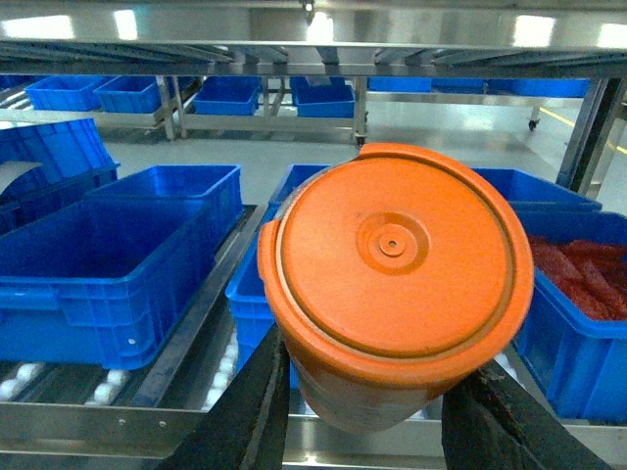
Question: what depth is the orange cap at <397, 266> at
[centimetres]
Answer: Along the camera's viewing axis, the orange cap at <397, 266> is 6.4 centimetres out.

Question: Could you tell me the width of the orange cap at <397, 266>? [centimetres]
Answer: The true width of the orange cap at <397, 266> is 4.1 centimetres.

